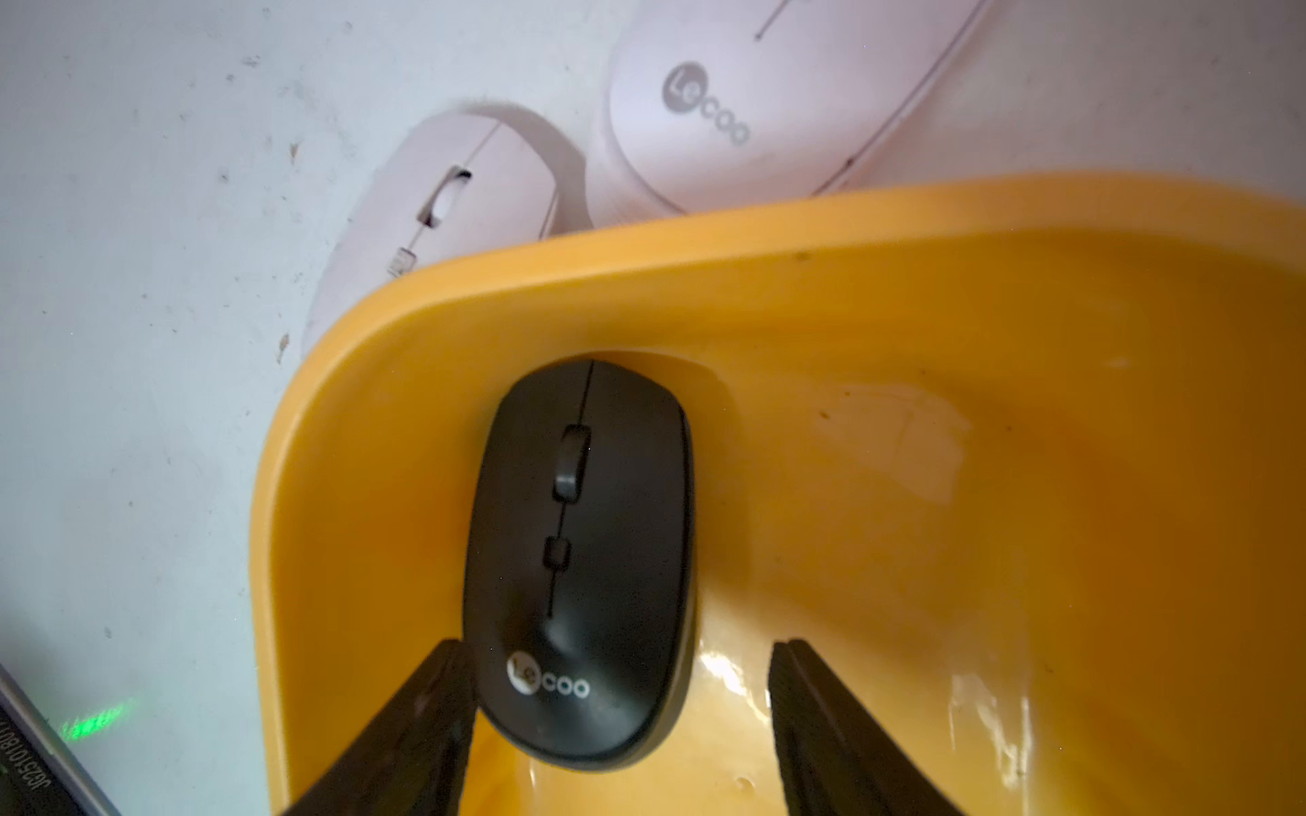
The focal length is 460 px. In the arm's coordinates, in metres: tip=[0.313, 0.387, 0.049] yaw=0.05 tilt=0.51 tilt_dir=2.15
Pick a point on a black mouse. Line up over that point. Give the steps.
Black mouse: pixel (578, 552)
Going straight down, the gripper lands at: (643, 648)
Error right in the image ≈ -0.016 m
Error up in the image ≈ 0.019 m
Image right, in the arm's axes = (cos(yaw), sin(yaw)) = (cos(0.05), sin(0.05)) = (0.999, 0.050)
Image up, in the arm's axes = (-sin(yaw), cos(yaw)) = (-0.050, 0.999)
Move = error right * image right + error up * image up = -0.016 * (0.999, 0.050) + 0.019 * (-0.050, 0.999) = (-0.017, 0.018) m
Goal = tip + move = (0.313, 0.387) + (-0.017, 0.018) = (0.296, 0.405) m
Distance to move = sqrt((-0.017)^2 + 0.018^2) = 0.025 m
Already lined up (within 0.02 m)? 0.025 >= 0.02, so no
